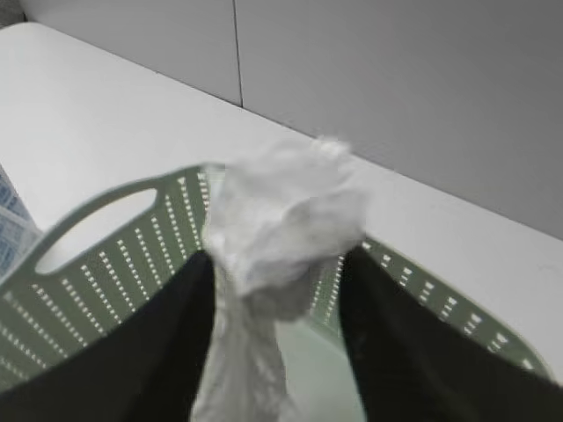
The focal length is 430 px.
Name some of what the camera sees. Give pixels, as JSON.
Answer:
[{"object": "wad", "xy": [286, 215]}]

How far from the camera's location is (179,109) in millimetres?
443

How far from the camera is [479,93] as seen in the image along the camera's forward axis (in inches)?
11.48

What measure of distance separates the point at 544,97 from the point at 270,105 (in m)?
0.237

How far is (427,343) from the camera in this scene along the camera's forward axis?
0.075m

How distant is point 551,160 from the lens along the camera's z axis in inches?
11.29

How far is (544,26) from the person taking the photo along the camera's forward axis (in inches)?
9.68

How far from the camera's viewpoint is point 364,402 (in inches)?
3.95

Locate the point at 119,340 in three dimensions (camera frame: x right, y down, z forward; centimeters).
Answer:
(-2.9, 2.6, 7.6)

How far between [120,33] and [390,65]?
1.135 feet

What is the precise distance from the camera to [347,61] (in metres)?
0.342

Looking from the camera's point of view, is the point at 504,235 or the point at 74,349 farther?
the point at 504,235

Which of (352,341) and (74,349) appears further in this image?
(74,349)

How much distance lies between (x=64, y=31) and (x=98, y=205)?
1.606 ft

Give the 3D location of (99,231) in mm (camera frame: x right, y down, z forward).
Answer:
(-137, 27, 323)

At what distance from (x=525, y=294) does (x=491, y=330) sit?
12.6 centimetres

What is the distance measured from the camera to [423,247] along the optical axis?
302 mm
